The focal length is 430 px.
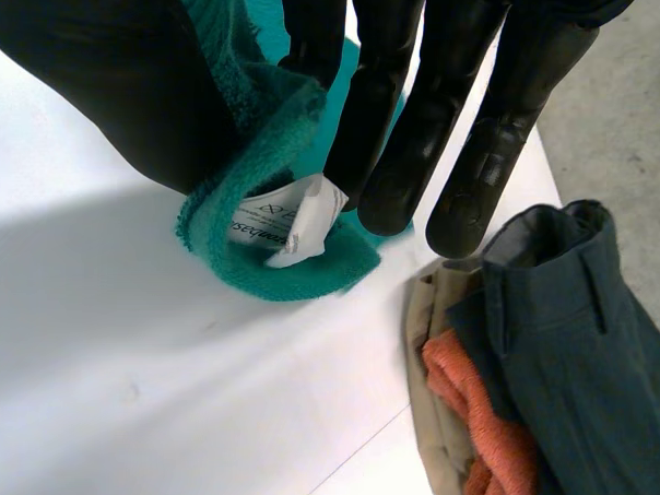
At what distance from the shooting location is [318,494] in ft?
0.985

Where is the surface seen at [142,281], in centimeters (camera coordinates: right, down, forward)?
(-11.0, 2.0, 25.0)

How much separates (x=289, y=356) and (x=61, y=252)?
156 mm

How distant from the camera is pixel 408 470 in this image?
35.7 centimetres

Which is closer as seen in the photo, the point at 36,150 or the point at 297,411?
the point at 36,150

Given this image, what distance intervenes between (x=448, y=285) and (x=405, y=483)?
0.545 ft

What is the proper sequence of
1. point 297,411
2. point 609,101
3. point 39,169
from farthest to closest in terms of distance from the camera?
point 609,101
point 297,411
point 39,169

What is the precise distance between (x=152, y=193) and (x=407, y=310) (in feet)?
0.768

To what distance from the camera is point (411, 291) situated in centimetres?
39.5

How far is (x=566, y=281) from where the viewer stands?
253mm

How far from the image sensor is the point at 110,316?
0.236m

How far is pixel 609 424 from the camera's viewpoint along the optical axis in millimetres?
254

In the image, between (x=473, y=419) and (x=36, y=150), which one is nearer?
(x=36, y=150)

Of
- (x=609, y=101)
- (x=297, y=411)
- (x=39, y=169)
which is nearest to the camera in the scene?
(x=39, y=169)

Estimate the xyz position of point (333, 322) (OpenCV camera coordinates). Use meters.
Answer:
(0.003, 0.058, 0.332)

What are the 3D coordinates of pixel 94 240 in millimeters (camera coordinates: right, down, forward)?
(-132, -4, 238)

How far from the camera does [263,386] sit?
0.287m

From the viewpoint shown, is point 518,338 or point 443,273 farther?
point 443,273

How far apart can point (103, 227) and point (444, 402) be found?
0.278m

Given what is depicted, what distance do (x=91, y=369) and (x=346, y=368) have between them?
178 millimetres

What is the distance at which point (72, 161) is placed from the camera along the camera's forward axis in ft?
0.779

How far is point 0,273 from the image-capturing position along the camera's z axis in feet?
0.687

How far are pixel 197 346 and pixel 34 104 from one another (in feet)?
0.540
